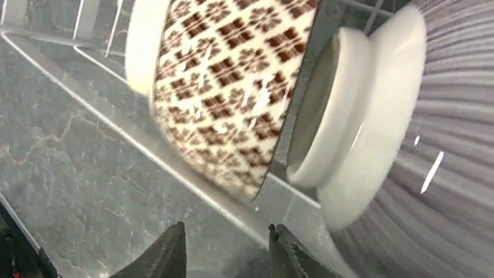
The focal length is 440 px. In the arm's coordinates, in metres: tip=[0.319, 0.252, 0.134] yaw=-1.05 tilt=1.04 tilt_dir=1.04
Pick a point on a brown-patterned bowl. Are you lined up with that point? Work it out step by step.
Brown-patterned bowl: pixel (240, 9)
Spot straight below the gripper: (370, 212)
Gap right in the image: about 0.020 m (as if seen from straight overhead; perspective puts the point's pixel left of the landing spot)
Gap up in the image: about 0.068 m
Image right, in the arm's axes = (cos(yaw), sin(yaw)) = (cos(-1.05), sin(-1.05)) = (0.498, -0.867)
Image up, in the arm's axes = (-sin(yaw), cos(yaw)) = (0.867, 0.498)
Move = gap right * image right + gap up * image up = 0.020 * (0.498, -0.867) + 0.068 * (0.867, 0.498) = (0.069, 0.017) m
New position = tip + move = (0.319, 0.252) + (0.069, 0.017) = (0.388, 0.269) m
Distance to move = sqrt(0.069^2 + 0.017^2) = 0.071 m
Lined up (within 0.02 m)? 0.071 >= 0.02, so no
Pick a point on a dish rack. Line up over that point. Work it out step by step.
Dish rack: pixel (370, 9)
Spot straight below the gripper: (370, 212)
Gap right in the image: about 0.001 m
Gap up in the image: about 0.112 m
Image right, in the arm's axes = (cos(yaw), sin(yaw)) = (cos(-1.05), sin(-1.05)) = (0.498, -0.867)
Image up, in the arm's axes = (-sin(yaw), cos(yaw)) = (0.867, 0.498)
Move = gap right * image right + gap up * image up = 0.001 * (0.498, -0.867) + 0.112 * (0.867, 0.498) = (0.098, 0.055) m
New position = tip + move = (0.319, 0.252) + (0.098, 0.055) = (0.417, 0.307) m
Distance to move = sqrt(0.098^2 + 0.055^2) = 0.112 m
Lined up before moving (within 0.02 m)? 0.112 >= 0.02, so no
